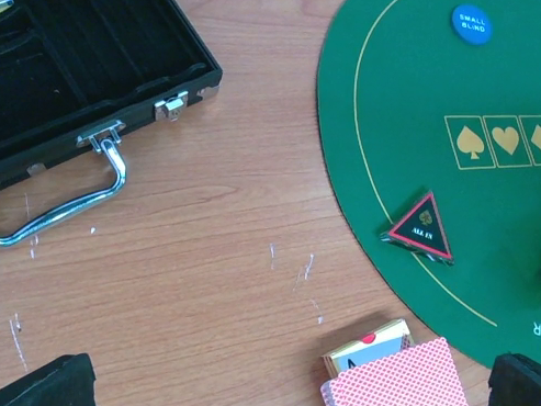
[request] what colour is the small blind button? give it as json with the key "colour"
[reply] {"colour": "blue"}
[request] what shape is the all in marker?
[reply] it's a triangle.
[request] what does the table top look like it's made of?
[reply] it looks like wood, or a wood-effect surface.
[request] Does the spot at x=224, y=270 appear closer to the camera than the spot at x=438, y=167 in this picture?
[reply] yes
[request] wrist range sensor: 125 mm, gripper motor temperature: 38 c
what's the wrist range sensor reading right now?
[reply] 125 mm
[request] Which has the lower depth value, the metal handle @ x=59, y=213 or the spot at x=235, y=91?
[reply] Should be the metal handle @ x=59, y=213.
